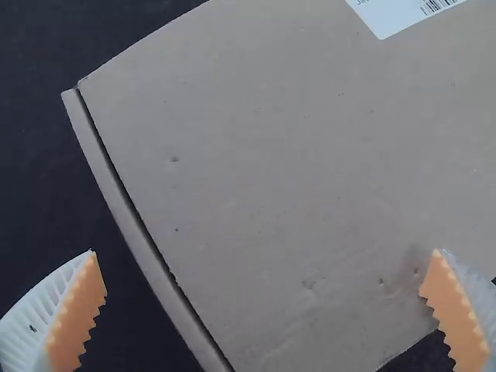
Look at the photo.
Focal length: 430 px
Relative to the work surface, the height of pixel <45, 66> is 0 millimetres.
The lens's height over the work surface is 205 millimetres.
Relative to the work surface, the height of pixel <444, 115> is 73 millimetres.
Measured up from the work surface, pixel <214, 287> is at 78 millimetres.
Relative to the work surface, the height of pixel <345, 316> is 74 millimetres.
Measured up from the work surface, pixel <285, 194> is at 76 millimetres.
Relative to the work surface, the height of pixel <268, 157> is 77 millimetres.
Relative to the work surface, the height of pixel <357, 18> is 75 millimetres.
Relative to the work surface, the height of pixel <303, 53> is 76 millimetres.
